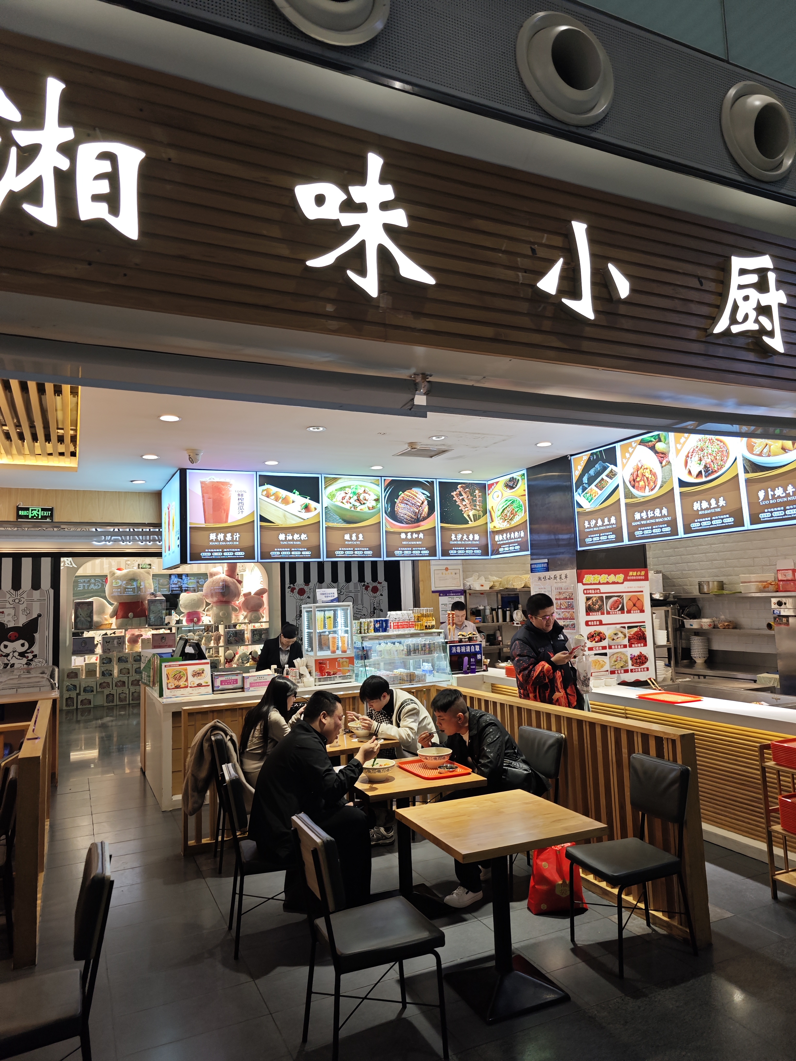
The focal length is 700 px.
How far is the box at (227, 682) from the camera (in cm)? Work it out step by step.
Endpoints: (212, 682), (243, 680)
Physical span: about 29.4 cm
Span in the image = sqrt((243 - 212)^2 + (682 - 680)^2) = 31 px
Distance = focal length * physical span / span in the image = 700 * 29.4 / 31 = 663.9 cm
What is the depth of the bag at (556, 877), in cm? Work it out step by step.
Endpoints: (558, 844), (558, 913)
Physical span: about 39.6 cm
Span in the image = 913 - 844 = 69 px
Distance = focal length * physical span / span in the image = 700 * 39.6 / 69 = 401.7 cm
